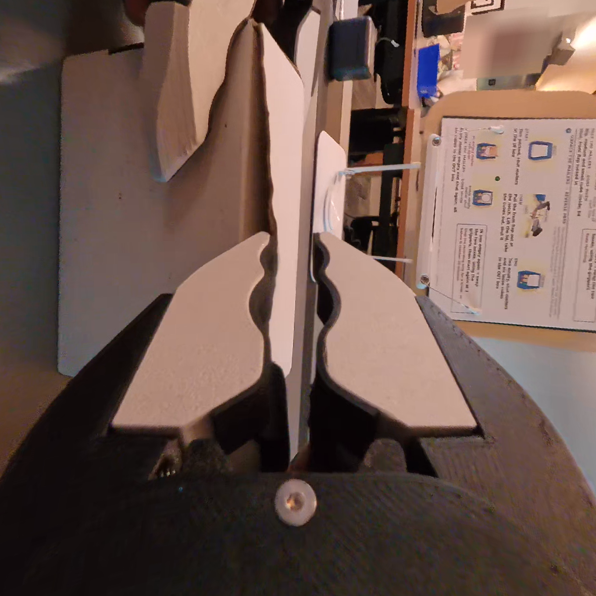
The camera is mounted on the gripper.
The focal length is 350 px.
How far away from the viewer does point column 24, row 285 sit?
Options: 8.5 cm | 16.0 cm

16.0 cm

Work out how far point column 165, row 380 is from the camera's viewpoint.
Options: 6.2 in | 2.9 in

2.9 in

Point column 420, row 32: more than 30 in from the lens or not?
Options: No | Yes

Yes

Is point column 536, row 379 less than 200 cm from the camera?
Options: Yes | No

No

